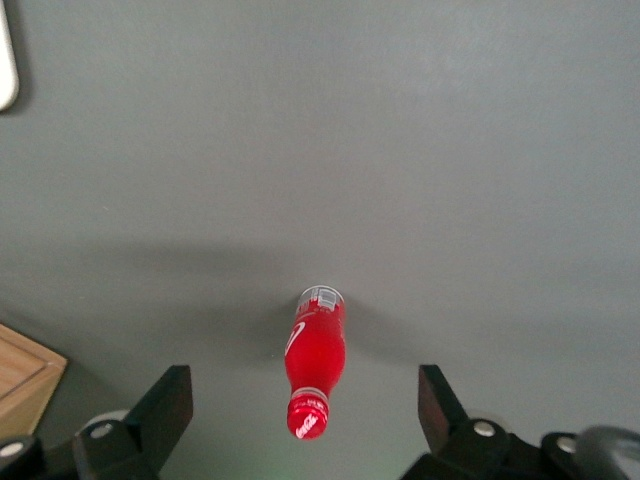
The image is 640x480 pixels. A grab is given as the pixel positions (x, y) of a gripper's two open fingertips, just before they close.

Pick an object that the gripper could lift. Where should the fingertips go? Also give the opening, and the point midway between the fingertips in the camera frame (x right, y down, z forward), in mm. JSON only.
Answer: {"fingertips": [[275, 385], [345, 389]], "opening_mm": 49, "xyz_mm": [-10, 102, 268]}

